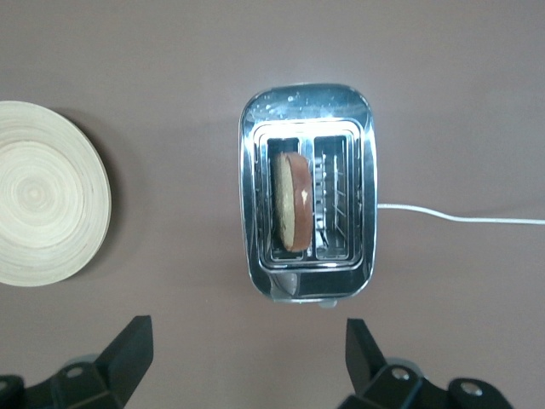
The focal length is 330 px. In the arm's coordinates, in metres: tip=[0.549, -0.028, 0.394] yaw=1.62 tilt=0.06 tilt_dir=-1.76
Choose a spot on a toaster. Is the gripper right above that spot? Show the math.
Toaster: pixel (306, 111)
Where the gripper would land: (274, 236)
Gap right in the image ≈ 0.037 m
Gap up in the image ≈ 0.141 m
Image right, in the arm's axes = (cos(yaw), sin(yaw)) = (cos(1.62), sin(1.62)) = (-0.049, 0.999)
Image up, in the arm's axes = (-sin(yaw), cos(yaw)) = (-0.999, -0.049)
Move = gap right × image right + gap up × image up = 0.037 × (-0.049, 0.999) + 0.141 × (-0.999, -0.049) = (-0.143, 0.030) m
New position = tip + move = (0.549, -0.028) + (-0.143, 0.030) = (0.406, 0.002) m
Length of the move = √((-0.143)² + 0.030²) = 0.146 m
Lined up (within 0.02 m)? 0.146 ≥ 0.02, so no
